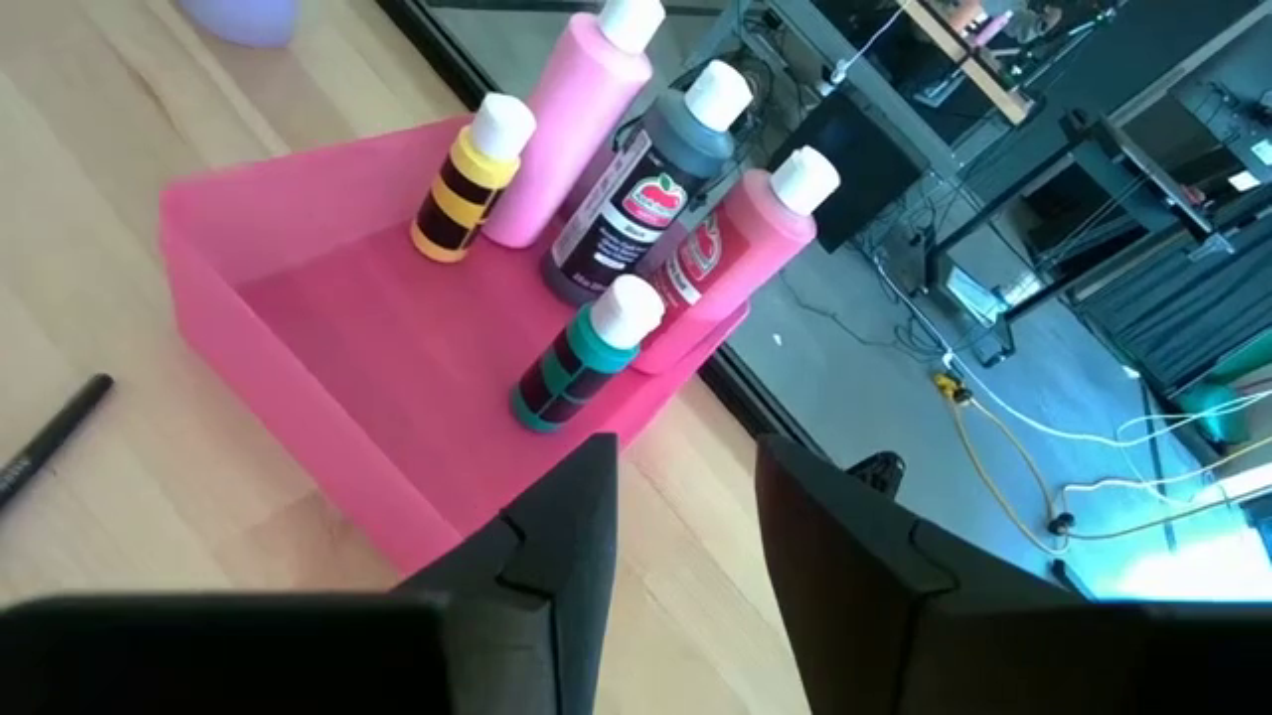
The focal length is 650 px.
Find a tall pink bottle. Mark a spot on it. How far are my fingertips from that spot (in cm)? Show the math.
Where the fingertips would meet: at (696, 462), depth ≈ 10.9 cm
Tall pink bottle: at (599, 70), depth ≈ 31.7 cm
Forward = object depth − fingertip depth = 31.7 − 10.9 = 20.8 cm
Right of the fingertips ≈ -2.7 cm
Down from the fingertips ≈ -15.8 cm
Total distance = √(forward² + right² + down²) = √(20.8² + (-2.7)² + (-15.8)²) = 26.3 cm
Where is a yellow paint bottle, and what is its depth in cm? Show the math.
Location: (483, 159)
Edges: (443, 161), (500, 193)
Apparent size = √((500 − 443)² + (193 − 161)²) = 65 px
Physical size ≈ 3.2 cm
Distance = focal length × physical size / apparent size = 650 × 3.2 / 65 = 32.0 cm
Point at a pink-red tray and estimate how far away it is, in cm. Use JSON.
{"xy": [372, 344], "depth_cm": 31.6}
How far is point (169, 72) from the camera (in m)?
0.338
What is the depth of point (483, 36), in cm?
223.9
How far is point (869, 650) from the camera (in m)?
0.067
